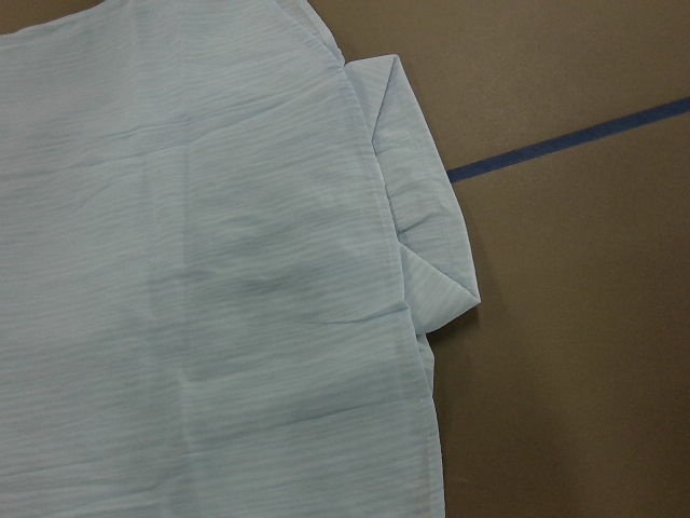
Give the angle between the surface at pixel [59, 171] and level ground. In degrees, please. 0°
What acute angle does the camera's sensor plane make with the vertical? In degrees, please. 66°
